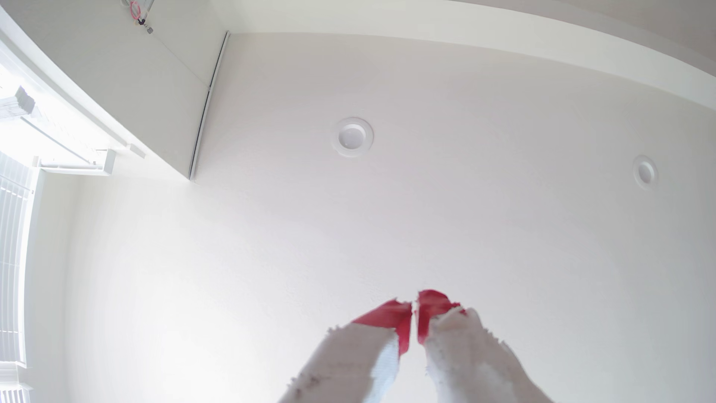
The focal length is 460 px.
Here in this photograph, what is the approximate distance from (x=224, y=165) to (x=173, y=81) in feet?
1.18

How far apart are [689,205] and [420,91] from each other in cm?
119.7

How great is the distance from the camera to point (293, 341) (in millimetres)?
1355

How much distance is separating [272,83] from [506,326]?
1175 millimetres

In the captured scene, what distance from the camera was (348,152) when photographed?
152.0 cm

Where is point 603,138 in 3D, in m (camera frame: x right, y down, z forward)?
(0.854, -0.274, 1.518)

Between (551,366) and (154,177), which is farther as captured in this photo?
(154,177)

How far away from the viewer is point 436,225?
1.45 m

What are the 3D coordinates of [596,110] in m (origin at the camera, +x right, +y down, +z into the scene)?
(0.845, -0.388, 1.548)

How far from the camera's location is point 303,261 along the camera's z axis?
4.667 feet

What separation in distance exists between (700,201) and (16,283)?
2709mm

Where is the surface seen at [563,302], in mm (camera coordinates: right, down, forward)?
(610, 300, 1365)

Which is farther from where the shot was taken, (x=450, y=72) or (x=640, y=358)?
(x=450, y=72)

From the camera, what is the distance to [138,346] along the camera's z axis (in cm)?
134.8

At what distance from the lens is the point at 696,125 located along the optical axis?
153.8cm

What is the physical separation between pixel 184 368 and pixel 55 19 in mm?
1168

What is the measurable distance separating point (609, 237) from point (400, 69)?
0.96m

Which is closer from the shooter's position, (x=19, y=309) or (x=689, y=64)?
(x=19, y=309)

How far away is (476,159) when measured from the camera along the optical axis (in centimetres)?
150.3

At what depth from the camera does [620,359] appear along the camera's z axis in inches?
51.18

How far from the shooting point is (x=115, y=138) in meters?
1.16
